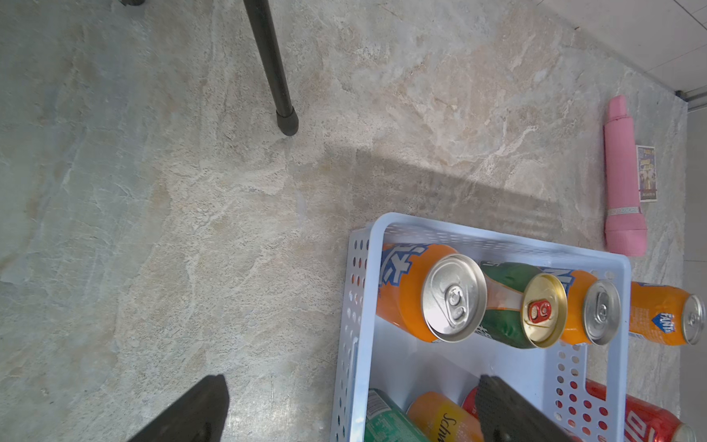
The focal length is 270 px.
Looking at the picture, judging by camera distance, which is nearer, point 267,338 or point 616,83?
point 267,338

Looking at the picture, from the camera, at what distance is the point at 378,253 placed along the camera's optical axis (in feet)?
0.628

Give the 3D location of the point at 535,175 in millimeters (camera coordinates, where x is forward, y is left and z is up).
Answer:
(378, -251, 58)

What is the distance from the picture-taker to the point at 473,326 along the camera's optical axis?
7.12 inches

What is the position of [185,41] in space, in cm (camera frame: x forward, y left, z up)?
(22.5, 13.7, 13.5)

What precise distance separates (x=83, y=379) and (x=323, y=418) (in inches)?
7.44

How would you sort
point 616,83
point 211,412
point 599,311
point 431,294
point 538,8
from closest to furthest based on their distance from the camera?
point 211,412, point 431,294, point 599,311, point 538,8, point 616,83

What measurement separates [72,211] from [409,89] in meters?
0.312

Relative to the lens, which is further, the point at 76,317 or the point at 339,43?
the point at 339,43

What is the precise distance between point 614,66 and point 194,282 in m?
0.682

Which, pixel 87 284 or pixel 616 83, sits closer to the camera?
pixel 87 284

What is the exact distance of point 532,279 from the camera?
204 mm

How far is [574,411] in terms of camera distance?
1.095ft

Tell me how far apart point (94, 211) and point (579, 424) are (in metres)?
0.545

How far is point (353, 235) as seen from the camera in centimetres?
26.0

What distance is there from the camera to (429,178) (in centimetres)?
31.0

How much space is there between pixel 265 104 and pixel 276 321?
0.595 ft

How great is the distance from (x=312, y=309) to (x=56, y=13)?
11.03 inches

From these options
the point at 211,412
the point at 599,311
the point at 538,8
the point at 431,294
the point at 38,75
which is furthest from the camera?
the point at 538,8

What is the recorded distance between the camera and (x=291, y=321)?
0.244 m

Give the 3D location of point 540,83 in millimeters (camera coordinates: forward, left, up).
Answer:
(391, -265, 181)

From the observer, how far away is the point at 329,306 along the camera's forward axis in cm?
25.8

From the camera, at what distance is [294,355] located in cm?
24.4
